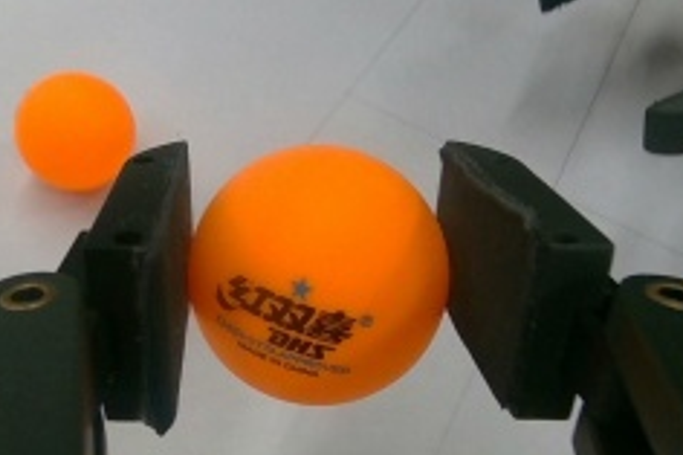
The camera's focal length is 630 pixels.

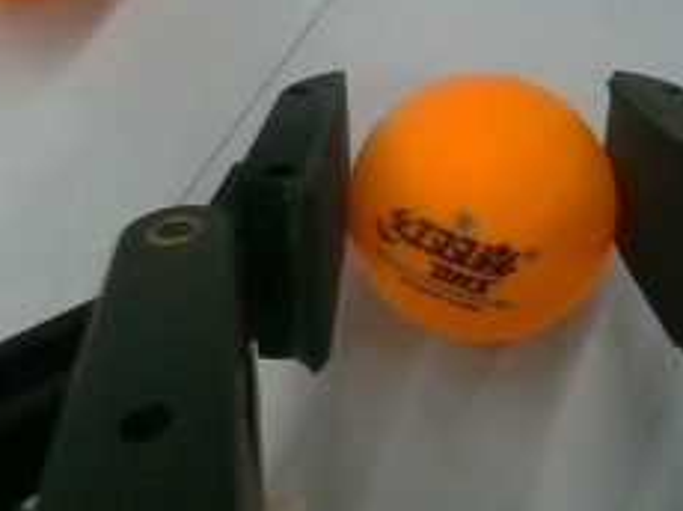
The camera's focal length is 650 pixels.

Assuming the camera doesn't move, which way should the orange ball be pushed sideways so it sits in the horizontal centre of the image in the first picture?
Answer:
right
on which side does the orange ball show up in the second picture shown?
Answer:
right
